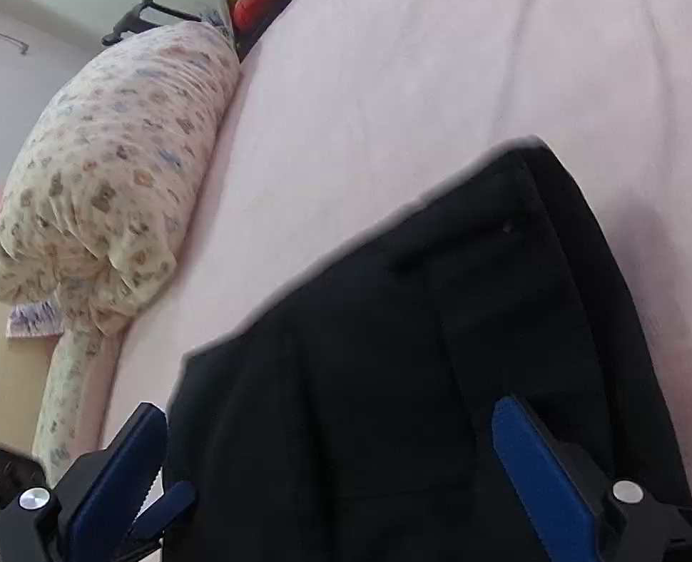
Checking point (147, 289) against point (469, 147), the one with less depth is point (469, 147).
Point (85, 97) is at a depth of 64.5 cm.
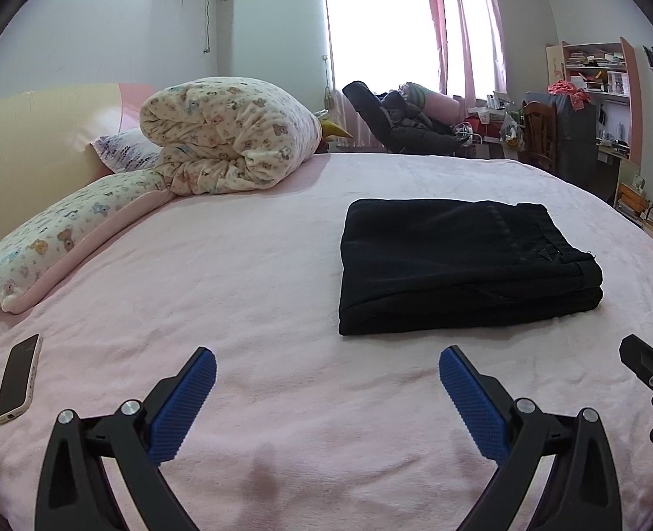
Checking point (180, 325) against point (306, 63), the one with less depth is point (180, 325).
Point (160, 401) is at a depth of 6.8 cm.
